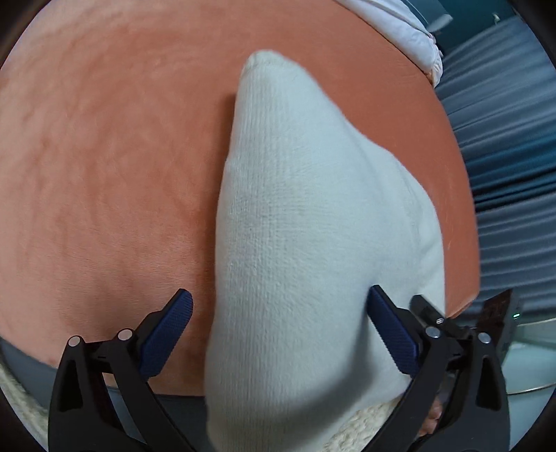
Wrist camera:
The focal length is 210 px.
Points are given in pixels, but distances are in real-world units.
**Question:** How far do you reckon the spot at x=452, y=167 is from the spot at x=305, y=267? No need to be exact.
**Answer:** 94 cm

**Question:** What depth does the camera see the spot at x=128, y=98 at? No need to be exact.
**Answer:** 16 cm

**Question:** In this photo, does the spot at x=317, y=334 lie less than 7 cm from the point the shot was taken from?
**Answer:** nope

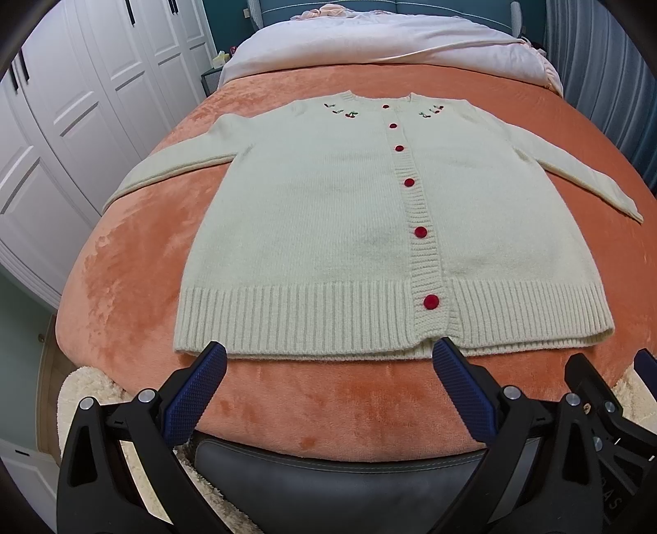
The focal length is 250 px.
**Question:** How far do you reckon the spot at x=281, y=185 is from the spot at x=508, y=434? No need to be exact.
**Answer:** 33 cm

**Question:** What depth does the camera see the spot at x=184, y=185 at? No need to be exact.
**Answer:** 36 cm

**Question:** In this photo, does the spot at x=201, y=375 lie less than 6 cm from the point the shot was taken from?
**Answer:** nope

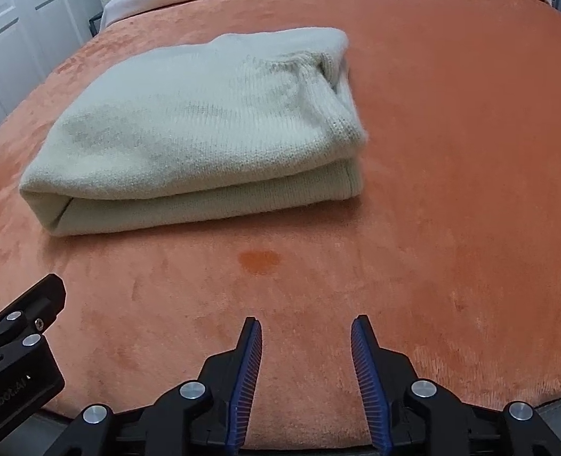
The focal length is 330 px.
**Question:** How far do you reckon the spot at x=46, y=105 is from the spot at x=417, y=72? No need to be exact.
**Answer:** 66 cm

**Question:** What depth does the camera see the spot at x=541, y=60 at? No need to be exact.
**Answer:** 44 cm

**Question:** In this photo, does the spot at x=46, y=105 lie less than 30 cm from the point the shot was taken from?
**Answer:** nope

